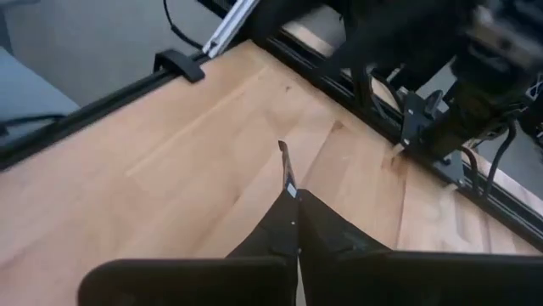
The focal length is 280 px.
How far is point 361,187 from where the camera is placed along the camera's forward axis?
1.178 feet

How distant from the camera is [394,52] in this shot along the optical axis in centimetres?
14.6

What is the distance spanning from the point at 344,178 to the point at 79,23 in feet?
4.391

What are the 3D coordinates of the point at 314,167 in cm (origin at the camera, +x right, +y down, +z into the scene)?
(5.6, 1.5, 34.4)

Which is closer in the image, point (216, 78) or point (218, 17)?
point (216, 78)

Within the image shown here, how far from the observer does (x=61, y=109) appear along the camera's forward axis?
0.812 feet

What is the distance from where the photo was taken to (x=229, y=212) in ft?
0.845

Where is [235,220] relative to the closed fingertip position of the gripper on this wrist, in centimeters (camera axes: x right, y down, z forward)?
(-4.2, 4.2, 14.6)

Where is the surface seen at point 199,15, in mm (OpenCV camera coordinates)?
(-116, -231, 455)

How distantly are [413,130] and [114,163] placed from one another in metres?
0.439

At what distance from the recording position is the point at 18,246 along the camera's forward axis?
17.9 cm

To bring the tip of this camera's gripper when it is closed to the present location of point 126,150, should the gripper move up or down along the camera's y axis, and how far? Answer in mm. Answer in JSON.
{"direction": "up", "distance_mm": 22}

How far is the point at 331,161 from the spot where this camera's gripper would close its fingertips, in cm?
26.5

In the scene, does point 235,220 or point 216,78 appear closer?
point 235,220

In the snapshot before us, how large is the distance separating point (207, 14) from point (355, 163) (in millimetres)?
346

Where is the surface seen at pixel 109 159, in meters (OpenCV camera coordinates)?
(-0.141, 0.004, 0.240)

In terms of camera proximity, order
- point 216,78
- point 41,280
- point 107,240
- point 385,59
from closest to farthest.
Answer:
point 385,59 < point 41,280 < point 107,240 < point 216,78

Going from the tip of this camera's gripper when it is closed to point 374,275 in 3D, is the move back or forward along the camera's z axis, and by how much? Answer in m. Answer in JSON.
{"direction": "back", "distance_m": 0.066}

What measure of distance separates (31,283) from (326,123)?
0.358 metres

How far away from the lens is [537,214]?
1.616ft

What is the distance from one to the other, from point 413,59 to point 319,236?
13.3 centimetres

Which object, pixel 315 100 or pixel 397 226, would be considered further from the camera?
pixel 315 100

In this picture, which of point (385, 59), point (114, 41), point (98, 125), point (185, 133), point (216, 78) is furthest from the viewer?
point (114, 41)

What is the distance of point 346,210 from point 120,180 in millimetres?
239

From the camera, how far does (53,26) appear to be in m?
1.085

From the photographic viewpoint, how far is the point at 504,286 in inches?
1.42

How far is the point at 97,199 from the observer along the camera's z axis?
216mm
